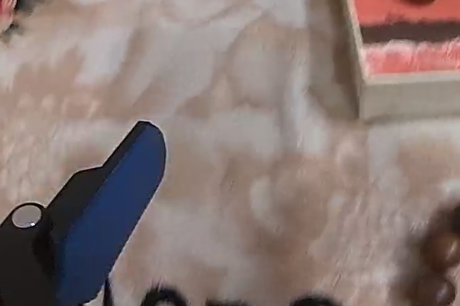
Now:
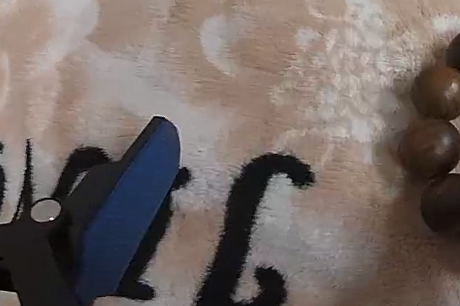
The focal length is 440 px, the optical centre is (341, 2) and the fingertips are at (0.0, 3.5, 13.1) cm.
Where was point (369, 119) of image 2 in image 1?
[386, 266]
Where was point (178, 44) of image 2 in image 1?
[231, 203]
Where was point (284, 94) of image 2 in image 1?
[320, 248]
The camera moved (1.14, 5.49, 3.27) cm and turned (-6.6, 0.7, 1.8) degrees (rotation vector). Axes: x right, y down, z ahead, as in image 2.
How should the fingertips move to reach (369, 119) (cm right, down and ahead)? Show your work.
Match in image 1: (386, 266)
Lens distortion: too large to triangulate
Estimated depth: about 14.1 cm
Right of the camera: about 0.9 cm
Down from the camera: about 3.9 cm
Offset = (right, down, depth) - fingertips = (0.9, 3.9, 14.1) - (0.0, 3.5, 13.1) = (0.9, 0.4, 1.0) cm
Between the fingers? maybe
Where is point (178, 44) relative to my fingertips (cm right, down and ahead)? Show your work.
Match in image 1: (231, 203)
Lens distortion: too large to triangulate
Estimated depth: about 15.4 cm
Right of the camera: about -6.0 cm
Down from the camera: about 1.5 cm
Offset = (right, down, depth) - fingertips = (-6.0, 1.5, 15.4) - (0.0, 3.5, 13.1) = (-6.0, -2.0, 2.3) cm
Between the fingers? no
